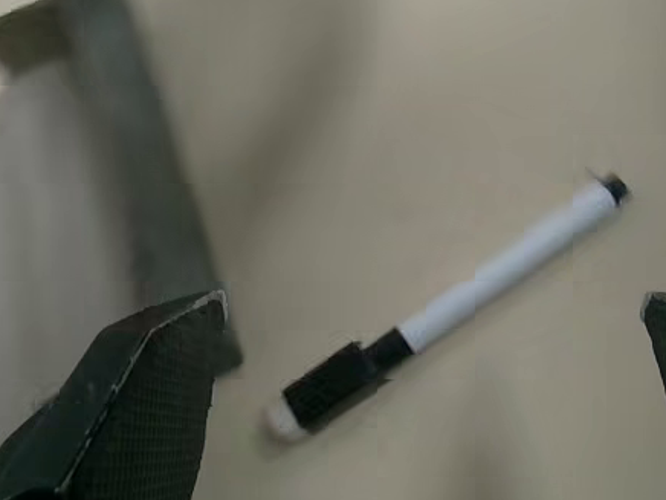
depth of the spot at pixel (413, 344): 15.2 cm
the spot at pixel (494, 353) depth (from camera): 14.9 cm
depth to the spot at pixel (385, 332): 16.1 cm
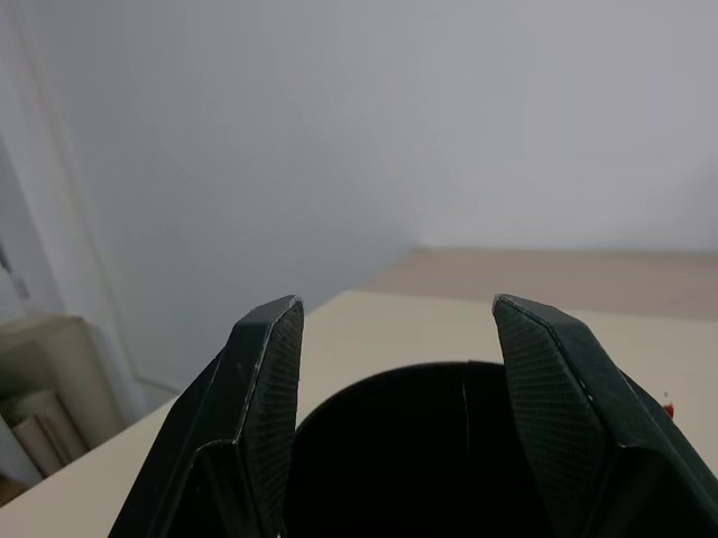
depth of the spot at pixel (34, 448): 103.5 cm
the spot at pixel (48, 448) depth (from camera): 107.1 cm
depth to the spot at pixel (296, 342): 9.2 cm
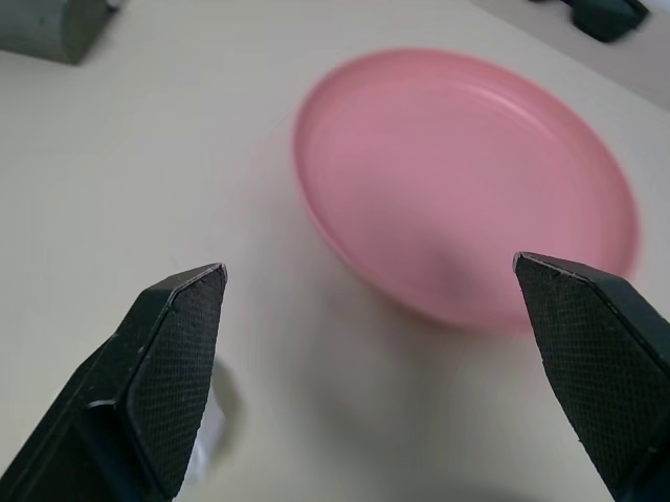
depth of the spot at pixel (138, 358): 6.2 cm
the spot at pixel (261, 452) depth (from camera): 15.8 cm
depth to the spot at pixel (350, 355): 18.4 cm
